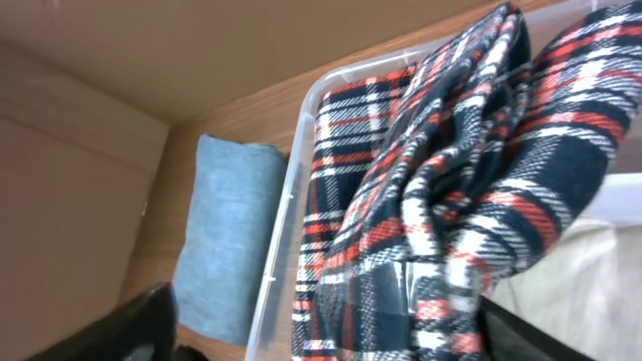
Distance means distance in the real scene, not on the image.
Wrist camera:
The direct distance between the point at 102,60 and the point at 56,133 works out to 152 millimeters.
The distance between the lens and the point at 130,46 is 457 millimeters.
When the point at 517,213 and the point at 56,133 are compared by distance to the camera, the closer is the point at 517,213.
The distance from the camera to the point at 131,222 is 608 millimeters.
The actual distance between the point at 109,109 and the point at 517,213 is close to 685 millimeters.
From the viewpoint of this photo, the point at 102,60 is 499 millimeters away.
From the camera's viewpoint, the closer of the point at 32,33 and the point at 109,109 is the point at 32,33.
The point at 32,33 and the point at 130,46 are 139 millimeters apart.
